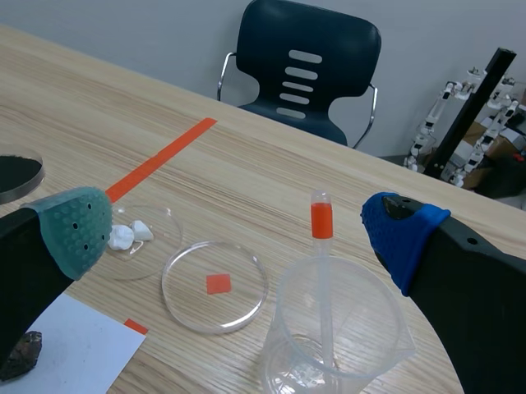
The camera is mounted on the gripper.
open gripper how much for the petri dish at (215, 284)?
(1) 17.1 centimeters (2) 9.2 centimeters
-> (2)
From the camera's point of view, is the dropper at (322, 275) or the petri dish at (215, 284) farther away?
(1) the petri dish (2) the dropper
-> (1)
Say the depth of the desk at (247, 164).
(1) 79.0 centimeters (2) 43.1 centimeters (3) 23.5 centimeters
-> (2)
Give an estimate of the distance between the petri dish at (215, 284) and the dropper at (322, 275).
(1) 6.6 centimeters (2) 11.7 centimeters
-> (2)
